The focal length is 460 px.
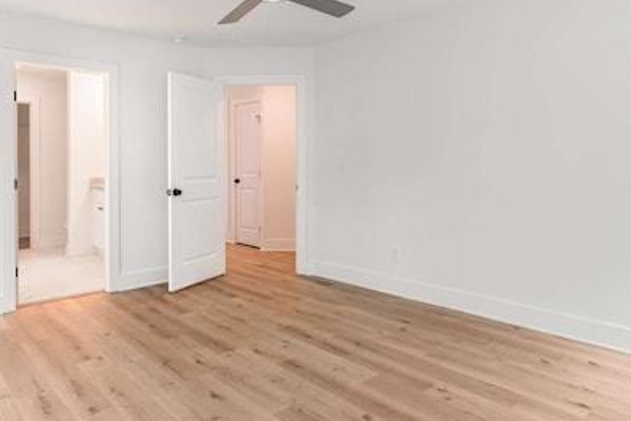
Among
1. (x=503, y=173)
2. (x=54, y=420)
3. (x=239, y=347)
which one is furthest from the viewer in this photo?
(x=503, y=173)

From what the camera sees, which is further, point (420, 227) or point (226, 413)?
point (420, 227)

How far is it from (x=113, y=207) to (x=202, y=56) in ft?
6.08

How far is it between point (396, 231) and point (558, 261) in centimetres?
133

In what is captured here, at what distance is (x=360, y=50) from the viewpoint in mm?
4474

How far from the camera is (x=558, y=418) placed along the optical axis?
2.42 meters

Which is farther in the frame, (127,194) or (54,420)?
(127,194)

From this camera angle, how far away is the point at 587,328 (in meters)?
3.38

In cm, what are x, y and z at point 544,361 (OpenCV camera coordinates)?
(137, 90, 307)

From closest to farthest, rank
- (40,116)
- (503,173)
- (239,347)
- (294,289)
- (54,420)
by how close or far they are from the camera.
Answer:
1. (54,420)
2. (239,347)
3. (503,173)
4. (294,289)
5. (40,116)

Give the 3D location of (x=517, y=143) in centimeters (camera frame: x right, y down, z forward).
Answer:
(149, -51, 359)

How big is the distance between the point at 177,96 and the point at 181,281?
1.79 m

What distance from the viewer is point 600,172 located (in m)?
3.24

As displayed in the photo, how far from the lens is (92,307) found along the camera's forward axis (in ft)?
12.5

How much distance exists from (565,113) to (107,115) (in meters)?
3.77

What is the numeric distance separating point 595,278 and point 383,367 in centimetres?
159

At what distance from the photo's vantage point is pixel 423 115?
410 cm

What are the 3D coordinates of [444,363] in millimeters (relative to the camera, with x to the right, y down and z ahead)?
(762, 909, 2987)

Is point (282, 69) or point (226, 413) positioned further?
point (282, 69)

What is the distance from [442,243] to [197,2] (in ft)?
9.15

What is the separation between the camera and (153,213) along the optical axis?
14.9 feet

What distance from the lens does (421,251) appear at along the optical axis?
4215mm

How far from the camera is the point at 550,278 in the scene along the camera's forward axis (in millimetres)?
3518
